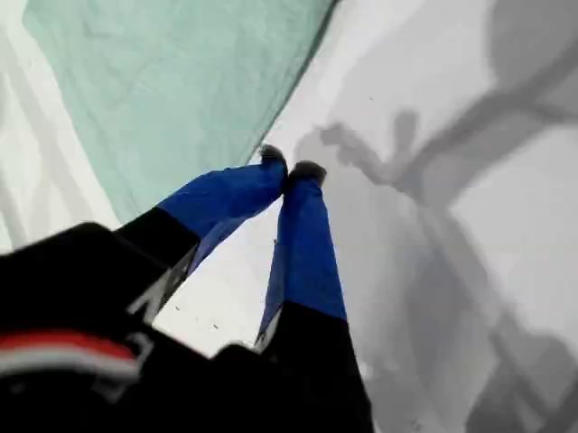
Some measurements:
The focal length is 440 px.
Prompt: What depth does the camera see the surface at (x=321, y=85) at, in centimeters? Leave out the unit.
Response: 21.5

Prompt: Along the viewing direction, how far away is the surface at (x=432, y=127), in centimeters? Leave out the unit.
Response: 18.0

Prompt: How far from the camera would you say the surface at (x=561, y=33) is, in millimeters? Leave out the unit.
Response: 145

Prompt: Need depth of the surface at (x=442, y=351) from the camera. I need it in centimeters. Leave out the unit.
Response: 19.1

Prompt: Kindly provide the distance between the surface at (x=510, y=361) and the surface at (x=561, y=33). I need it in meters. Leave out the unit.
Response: 0.118

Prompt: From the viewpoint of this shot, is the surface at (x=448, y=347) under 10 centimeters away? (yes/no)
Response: no

